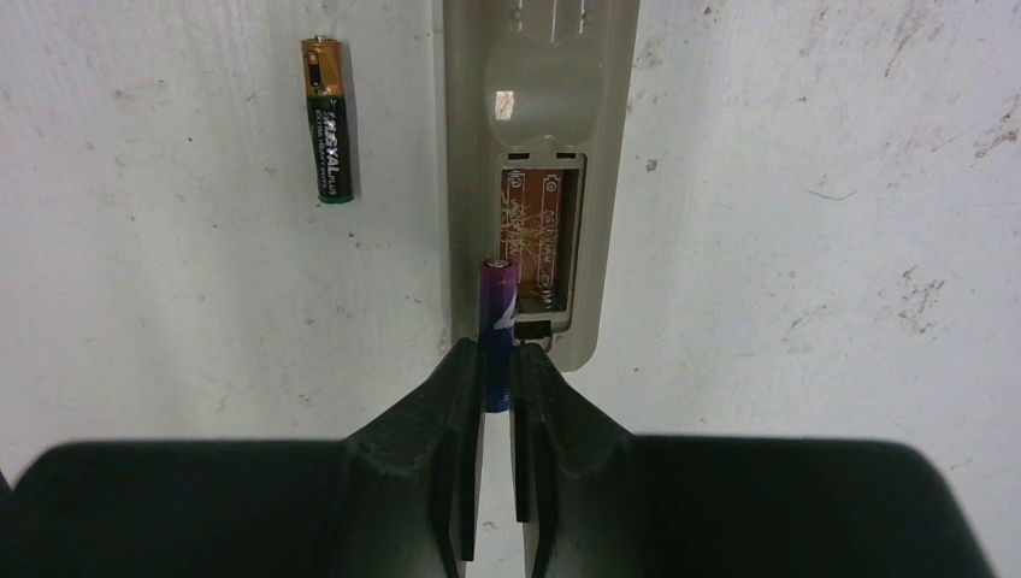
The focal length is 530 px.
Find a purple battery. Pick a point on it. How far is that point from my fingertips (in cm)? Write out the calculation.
Where the fingertips would meet: at (496, 352), depth ≈ 14.9 cm
Purple battery: at (497, 271), depth ≈ 13.4 cm
Ahead = object depth − fingertip depth = 13.4 − 14.9 = -1.5 cm
Right of the fingertips ≈ 0.1 cm
Down from the fingertips ≈ -2.2 cm
Straight-line distance = √(ahead² + right² + down²) = √((-1.5)² + 0.1² + (-2.2)²) = 2.7 cm
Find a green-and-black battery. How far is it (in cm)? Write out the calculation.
Location: (320, 48)
Edges: (320, 36), (335, 203)
Size in pixels = √((335 − 320)² + (203 − 36)²) = 168 px
Physical size ≈ 4.3 cm
Depth = focal length × physical size ÷ size in pixels = 530 × 4.3 ÷ 168 = 13.6 cm
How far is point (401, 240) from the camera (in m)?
0.165
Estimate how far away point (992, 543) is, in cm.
31.8
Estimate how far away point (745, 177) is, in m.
0.173
